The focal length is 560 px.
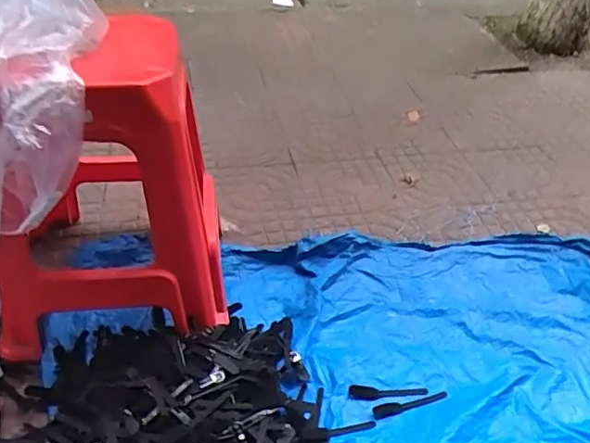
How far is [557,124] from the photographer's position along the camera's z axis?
1906 mm

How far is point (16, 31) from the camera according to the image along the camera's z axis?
0.725m

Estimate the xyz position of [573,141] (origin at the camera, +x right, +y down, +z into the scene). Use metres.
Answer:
(0.909, -0.261, 1.827)

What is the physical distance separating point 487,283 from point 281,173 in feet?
1.985

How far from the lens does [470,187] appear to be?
61.57 inches

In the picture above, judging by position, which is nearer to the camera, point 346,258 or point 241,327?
point 241,327

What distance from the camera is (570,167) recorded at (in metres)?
1.677

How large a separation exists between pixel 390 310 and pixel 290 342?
0.248 meters

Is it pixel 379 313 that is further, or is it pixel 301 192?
pixel 301 192

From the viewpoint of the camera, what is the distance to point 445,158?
1.671m

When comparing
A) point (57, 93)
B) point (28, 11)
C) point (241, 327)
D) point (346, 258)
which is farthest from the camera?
point (346, 258)

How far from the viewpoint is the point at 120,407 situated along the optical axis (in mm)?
851

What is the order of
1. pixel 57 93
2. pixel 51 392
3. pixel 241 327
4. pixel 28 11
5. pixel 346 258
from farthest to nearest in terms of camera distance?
pixel 346 258 > pixel 241 327 > pixel 51 392 > pixel 28 11 > pixel 57 93

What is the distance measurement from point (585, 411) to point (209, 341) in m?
0.677

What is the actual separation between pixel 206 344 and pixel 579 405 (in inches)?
26.45

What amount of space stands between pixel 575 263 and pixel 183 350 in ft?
3.024

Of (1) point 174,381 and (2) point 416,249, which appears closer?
(1) point 174,381

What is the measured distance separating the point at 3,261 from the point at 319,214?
75.9 centimetres

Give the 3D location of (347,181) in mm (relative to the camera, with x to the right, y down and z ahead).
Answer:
(145, -112, 1544)

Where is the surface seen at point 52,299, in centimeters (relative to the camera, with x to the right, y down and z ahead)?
(-40.2, 13.0, 91.5)

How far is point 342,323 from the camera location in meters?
1.104

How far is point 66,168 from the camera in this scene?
2.517 feet

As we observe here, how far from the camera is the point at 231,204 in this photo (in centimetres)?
147.4
